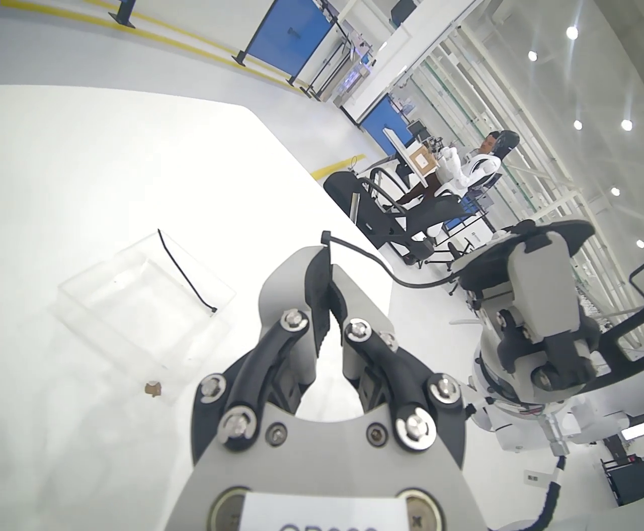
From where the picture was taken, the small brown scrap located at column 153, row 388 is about eighteen centimetres away.
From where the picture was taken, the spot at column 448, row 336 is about two hundred seventy-eight centimetres away.
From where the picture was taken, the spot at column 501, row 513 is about one hundred sixty-eight centimetres away.
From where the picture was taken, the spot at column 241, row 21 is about two hundred twenty-six centimetres away.
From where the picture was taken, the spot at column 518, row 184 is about four hundred seventy-seven centimetres away.
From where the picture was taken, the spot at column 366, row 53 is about four hundred eleven centimetres away.
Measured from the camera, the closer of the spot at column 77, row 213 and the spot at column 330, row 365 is the spot at column 77, row 213.
